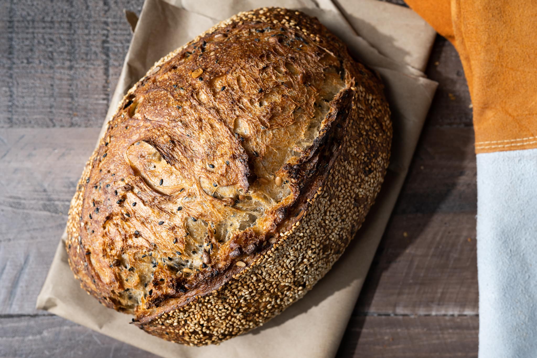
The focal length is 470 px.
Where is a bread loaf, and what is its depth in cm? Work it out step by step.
Pixel: (230, 177)
Opposite edges: (114, 308), (345, 48)
Size in pixels = sqrt((345 - 114)**2 + (308 - 48)**2) = 348 px
True size ~ 24.5 cm
Depth = focal length * true size / size in pixels = 470 * 24.5 / 348 = 33.1 cm
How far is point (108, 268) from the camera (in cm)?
33.7
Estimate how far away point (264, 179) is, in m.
0.321
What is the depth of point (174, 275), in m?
0.331
